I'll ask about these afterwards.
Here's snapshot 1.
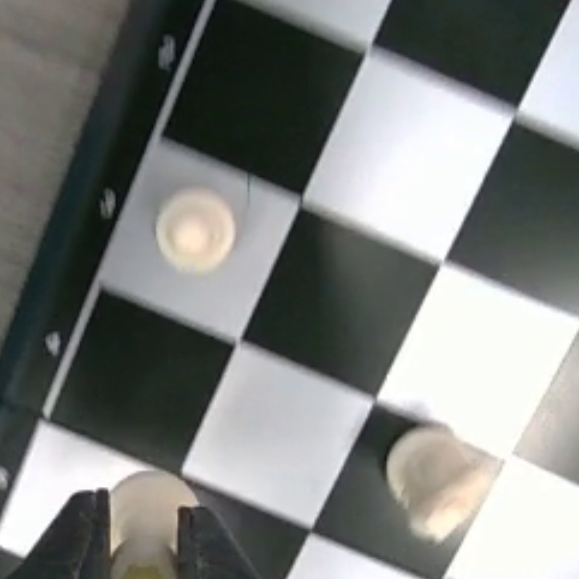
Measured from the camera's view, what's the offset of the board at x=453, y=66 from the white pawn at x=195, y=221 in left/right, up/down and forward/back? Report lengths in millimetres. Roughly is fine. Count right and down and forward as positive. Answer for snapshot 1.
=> [50, -29, -7]
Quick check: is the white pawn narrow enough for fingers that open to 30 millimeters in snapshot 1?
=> Yes
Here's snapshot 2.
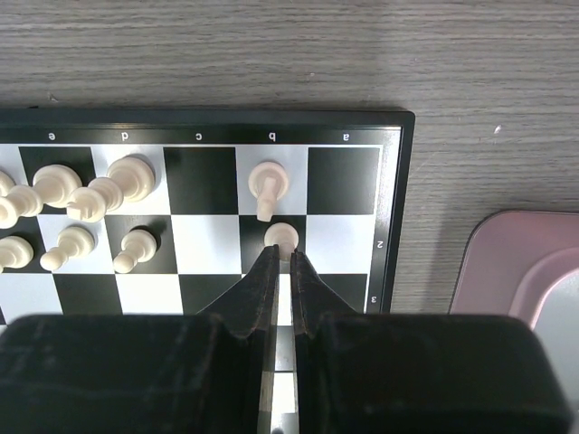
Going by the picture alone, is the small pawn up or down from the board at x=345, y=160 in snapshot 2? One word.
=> down
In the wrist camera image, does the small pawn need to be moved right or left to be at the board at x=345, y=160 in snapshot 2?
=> right
